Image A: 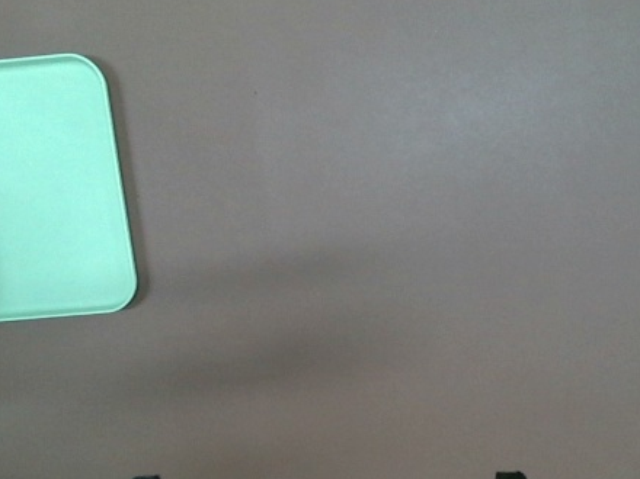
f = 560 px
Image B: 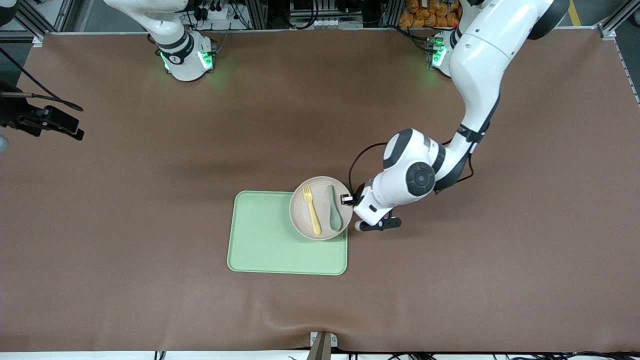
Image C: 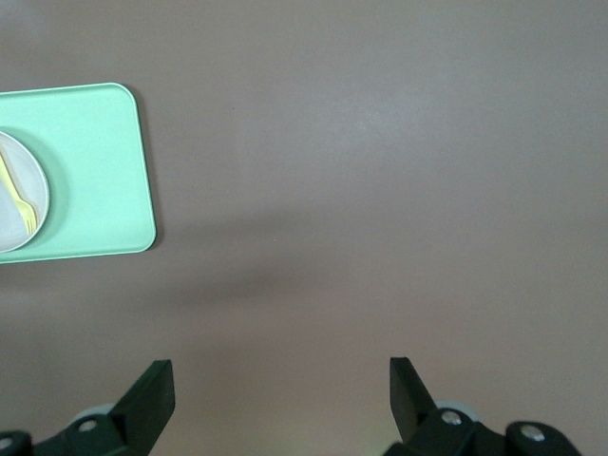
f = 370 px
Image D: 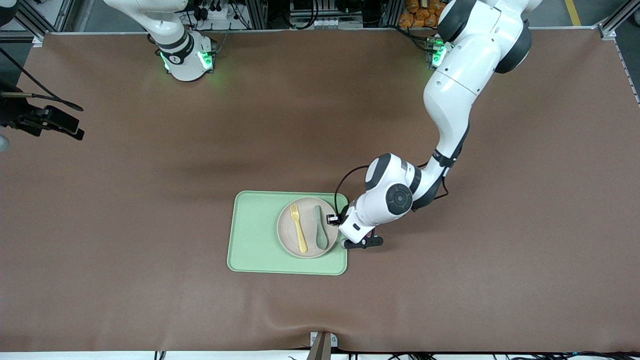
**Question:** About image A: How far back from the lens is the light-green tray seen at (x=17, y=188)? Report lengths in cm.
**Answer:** 61.8 cm

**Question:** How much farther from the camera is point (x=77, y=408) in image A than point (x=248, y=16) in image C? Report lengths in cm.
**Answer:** 10.4 cm

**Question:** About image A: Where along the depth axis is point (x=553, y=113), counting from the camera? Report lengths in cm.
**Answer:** 55.5 cm

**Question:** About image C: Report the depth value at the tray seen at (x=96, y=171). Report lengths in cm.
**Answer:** 58.3 cm

